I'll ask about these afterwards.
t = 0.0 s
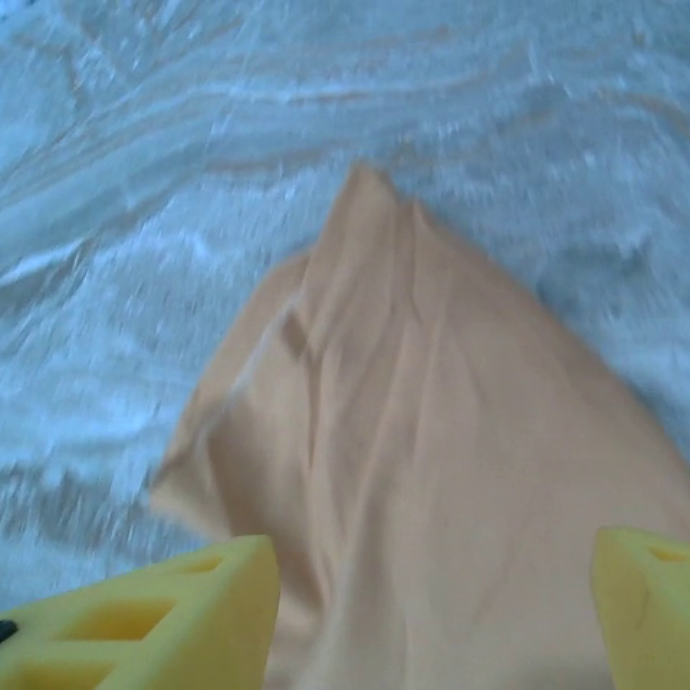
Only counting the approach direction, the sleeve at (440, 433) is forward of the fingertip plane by 7 centimetres.
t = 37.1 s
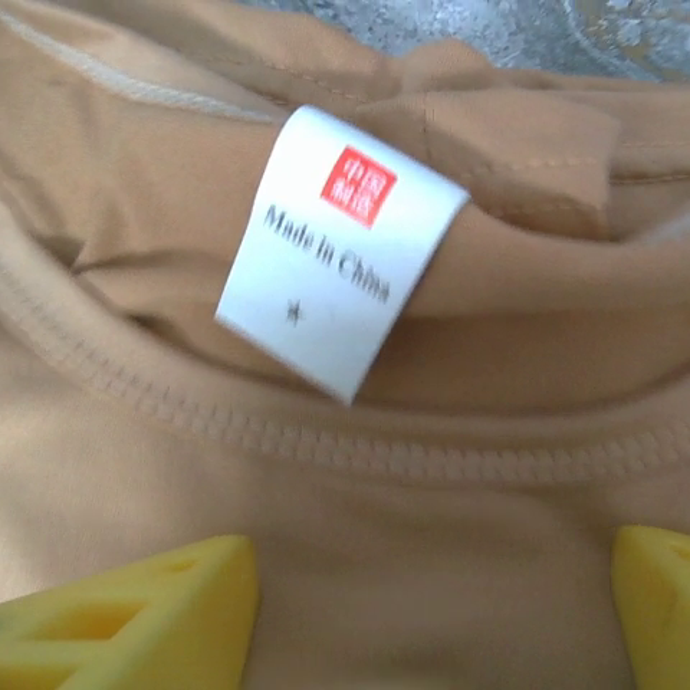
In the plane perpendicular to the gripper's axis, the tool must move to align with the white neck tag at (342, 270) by 1 centimetre to the left and 5 centimetres up.
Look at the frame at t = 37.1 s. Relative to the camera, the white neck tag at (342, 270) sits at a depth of 8 centimetres.
